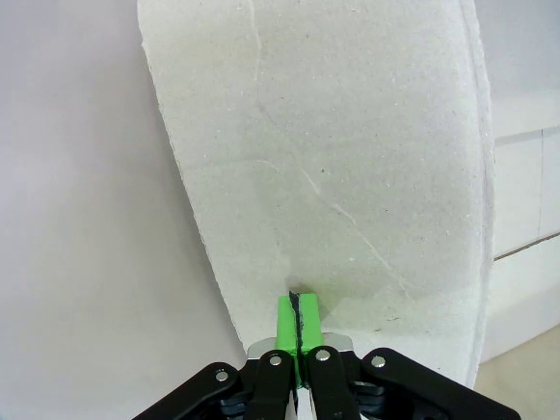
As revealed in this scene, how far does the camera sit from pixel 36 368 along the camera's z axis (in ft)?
0.788

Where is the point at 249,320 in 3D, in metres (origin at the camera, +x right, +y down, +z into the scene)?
(-0.015, 0.055, 0.168)

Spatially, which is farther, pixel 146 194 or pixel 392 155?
pixel 146 194

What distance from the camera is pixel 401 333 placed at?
0.503 feet

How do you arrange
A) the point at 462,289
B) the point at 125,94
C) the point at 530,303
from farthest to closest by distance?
the point at 530,303
the point at 125,94
the point at 462,289

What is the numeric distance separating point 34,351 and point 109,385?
0.246ft

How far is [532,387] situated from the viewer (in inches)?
9.21

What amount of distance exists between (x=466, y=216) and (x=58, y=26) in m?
0.235

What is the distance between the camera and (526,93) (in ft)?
0.618

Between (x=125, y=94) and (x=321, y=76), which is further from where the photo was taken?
(x=125, y=94)

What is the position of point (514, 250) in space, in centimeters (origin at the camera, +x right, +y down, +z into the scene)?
(18.4, 3.1, 23.0)

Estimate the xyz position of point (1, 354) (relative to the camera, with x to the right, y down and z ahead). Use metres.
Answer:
(-0.264, 0.136, 0.234)

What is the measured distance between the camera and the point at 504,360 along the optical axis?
0.897ft

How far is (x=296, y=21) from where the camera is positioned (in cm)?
11.3

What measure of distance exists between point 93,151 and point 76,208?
0.130ft

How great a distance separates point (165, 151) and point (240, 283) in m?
0.087

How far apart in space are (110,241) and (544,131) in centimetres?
31.0

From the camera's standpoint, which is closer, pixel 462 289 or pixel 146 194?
pixel 462 289

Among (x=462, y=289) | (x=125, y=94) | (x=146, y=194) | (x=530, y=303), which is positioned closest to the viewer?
(x=462, y=289)

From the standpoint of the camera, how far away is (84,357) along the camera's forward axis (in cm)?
23.6

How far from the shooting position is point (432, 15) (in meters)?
0.105

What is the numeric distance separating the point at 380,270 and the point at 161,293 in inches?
5.75

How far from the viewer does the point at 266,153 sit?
134 mm
